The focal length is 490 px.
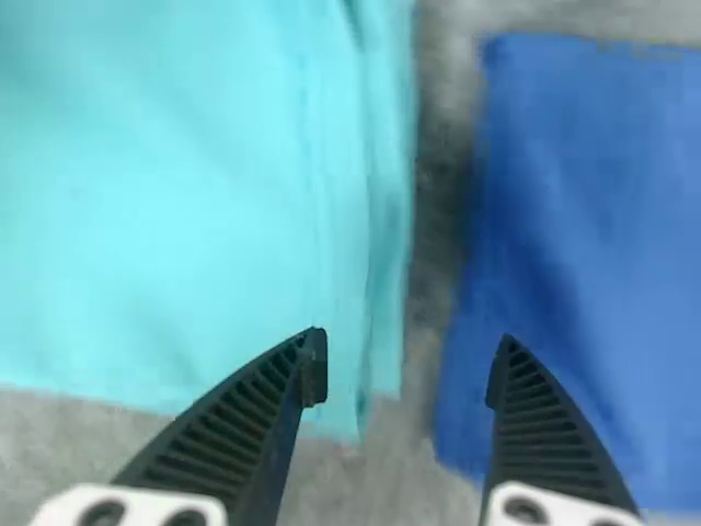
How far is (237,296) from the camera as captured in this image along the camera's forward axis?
0.601 feet

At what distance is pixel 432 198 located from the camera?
7.20 inches

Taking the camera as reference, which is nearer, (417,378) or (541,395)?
(541,395)

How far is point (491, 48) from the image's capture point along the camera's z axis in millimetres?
160

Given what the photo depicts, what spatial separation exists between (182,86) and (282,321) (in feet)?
0.294

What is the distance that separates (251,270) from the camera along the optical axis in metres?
0.182

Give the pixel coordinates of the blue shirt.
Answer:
(582,242)

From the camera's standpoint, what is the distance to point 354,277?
186mm

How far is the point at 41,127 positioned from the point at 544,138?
0.540 feet

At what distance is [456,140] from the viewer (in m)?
0.180

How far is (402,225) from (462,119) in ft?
0.143

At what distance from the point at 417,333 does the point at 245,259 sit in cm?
7.2

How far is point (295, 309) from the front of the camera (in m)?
0.186

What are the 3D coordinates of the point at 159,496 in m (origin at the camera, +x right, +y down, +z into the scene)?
(-0.030, 0.035, 0.074)

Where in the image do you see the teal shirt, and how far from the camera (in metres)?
(174, 197), 0.174 metres

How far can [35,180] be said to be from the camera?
0.552 ft

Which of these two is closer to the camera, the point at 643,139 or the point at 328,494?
the point at 643,139

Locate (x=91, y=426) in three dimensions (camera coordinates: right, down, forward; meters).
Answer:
(-0.103, 0.062, 0.189)

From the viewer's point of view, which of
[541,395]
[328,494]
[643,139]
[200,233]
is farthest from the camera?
[328,494]
